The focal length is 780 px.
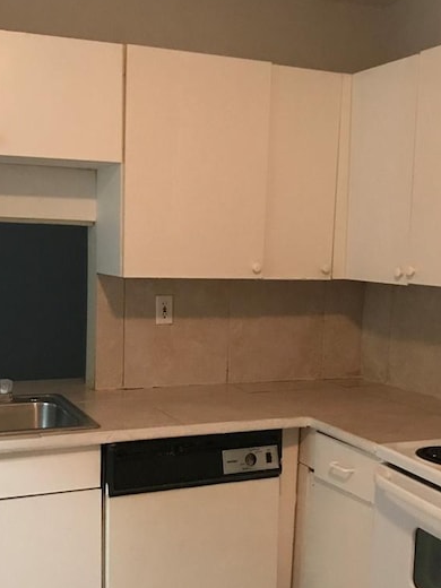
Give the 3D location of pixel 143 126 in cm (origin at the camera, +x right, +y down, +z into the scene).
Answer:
(-24, -53, 247)

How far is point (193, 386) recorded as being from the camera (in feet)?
9.55

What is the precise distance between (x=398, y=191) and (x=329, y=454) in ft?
2.89

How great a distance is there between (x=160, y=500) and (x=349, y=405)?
2.50 feet

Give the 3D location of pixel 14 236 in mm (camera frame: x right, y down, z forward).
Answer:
(-777, -214, 2933)

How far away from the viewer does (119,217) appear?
2498 mm

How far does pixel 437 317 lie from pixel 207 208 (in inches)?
37.0

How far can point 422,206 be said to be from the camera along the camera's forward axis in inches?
97.1

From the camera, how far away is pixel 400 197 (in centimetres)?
256

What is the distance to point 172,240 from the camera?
2.53 m

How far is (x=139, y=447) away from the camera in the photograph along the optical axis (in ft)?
7.43

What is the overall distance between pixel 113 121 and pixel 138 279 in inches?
24.6

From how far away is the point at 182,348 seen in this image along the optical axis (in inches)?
114

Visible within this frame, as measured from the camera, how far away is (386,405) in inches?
106

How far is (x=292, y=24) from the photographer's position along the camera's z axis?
3.03 m

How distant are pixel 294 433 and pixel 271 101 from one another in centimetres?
111

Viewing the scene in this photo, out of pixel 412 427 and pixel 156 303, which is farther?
pixel 156 303

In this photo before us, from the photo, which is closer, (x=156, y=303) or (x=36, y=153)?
(x=36, y=153)

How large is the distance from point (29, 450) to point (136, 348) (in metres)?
0.76

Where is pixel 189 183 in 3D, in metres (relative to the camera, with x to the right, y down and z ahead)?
(-0.10, -0.36, 2.55)

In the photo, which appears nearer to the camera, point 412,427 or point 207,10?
point 412,427
